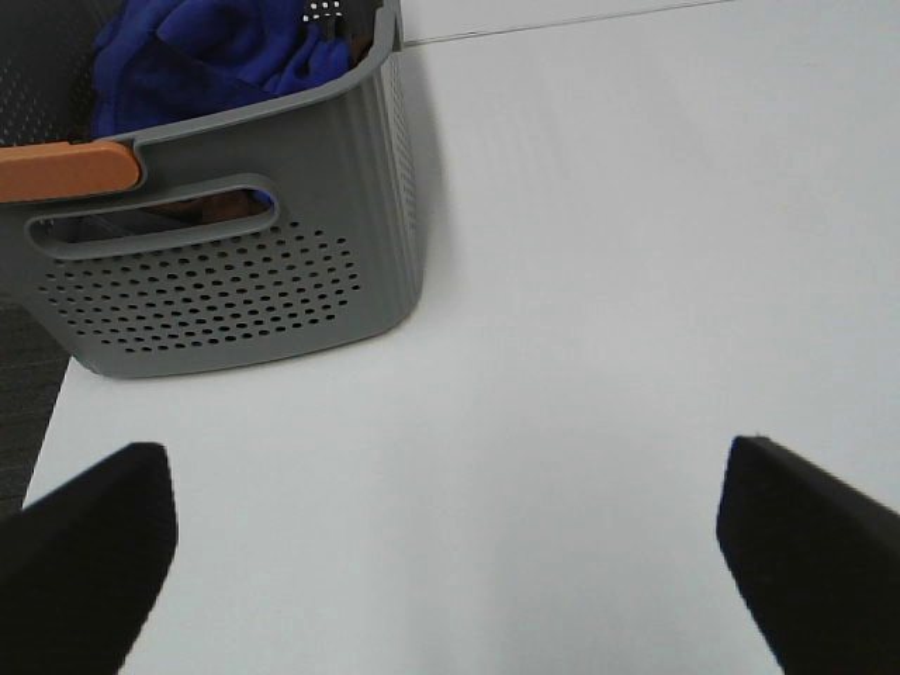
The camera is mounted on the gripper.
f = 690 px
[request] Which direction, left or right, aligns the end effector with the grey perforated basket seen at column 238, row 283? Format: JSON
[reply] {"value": "left"}
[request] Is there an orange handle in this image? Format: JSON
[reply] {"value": true}
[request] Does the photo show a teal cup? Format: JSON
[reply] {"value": false}
